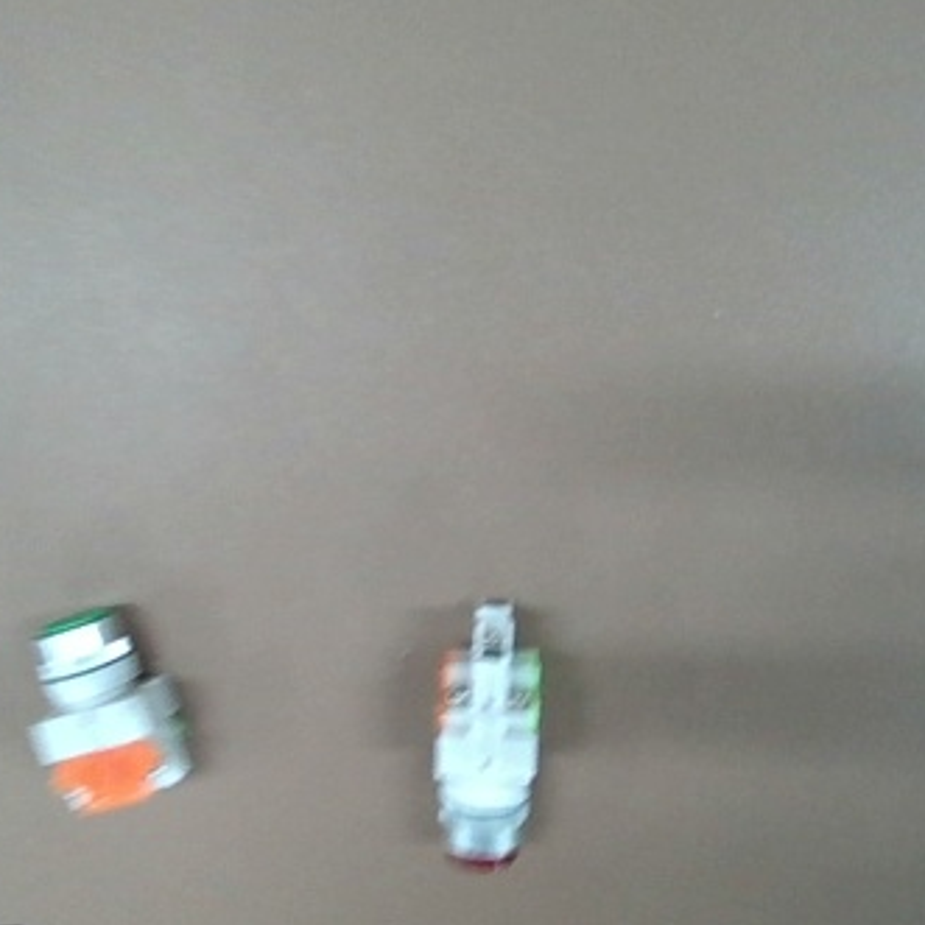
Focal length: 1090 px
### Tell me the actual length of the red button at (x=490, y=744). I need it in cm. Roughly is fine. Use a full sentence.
The object referred to as the red button at (x=490, y=744) is roughly 8 cm long.

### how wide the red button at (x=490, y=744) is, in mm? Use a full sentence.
A grasp on the red button at (x=490, y=744) requires a jaw opening of about 31 mm.

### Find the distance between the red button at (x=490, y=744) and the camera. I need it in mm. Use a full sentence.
Measured from the camera, the red button at (x=490, y=744) is 331 mm away.

